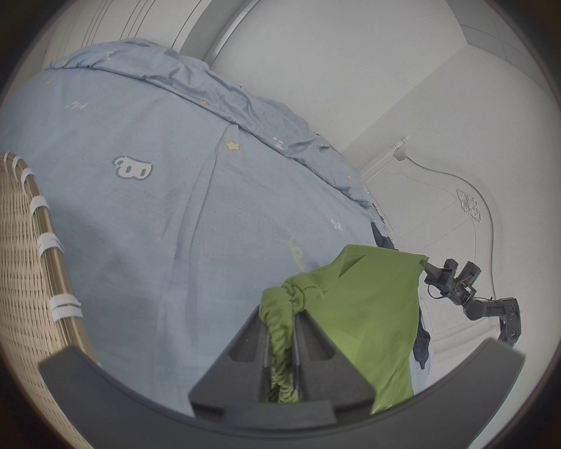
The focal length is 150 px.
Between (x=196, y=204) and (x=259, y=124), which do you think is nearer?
(x=196, y=204)

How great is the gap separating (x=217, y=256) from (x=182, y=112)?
307 mm

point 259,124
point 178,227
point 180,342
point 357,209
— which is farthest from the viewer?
point 357,209

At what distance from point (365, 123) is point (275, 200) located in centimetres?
173.9

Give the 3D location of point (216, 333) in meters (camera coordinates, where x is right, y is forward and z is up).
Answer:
(-0.053, 0.103, -0.090)

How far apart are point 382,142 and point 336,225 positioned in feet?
4.432

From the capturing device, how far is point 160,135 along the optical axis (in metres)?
0.169

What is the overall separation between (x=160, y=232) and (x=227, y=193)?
10.3cm

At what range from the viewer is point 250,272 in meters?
0.158

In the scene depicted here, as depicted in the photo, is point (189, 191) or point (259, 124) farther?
point (259, 124)

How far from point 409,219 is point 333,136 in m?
1.131

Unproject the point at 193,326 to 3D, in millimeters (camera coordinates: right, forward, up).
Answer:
(-69, 95, -81)

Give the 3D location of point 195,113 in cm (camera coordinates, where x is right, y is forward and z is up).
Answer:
(-18.5, 25.7, 24.3)

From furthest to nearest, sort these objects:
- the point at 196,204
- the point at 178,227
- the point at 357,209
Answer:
1. the point at 357,209
2. the point at 196,204
3. the point at 178,227

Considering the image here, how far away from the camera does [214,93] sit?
0.302 meters

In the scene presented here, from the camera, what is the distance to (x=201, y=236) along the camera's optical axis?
144 mm

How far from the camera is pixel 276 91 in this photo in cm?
103.2

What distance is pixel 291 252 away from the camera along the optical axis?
0.216 m

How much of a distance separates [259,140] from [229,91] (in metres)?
0.173

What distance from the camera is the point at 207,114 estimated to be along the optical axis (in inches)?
11.27

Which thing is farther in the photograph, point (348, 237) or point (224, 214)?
point (348, 237)

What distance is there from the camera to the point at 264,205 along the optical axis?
235 mm

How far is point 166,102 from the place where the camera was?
0.705 feet
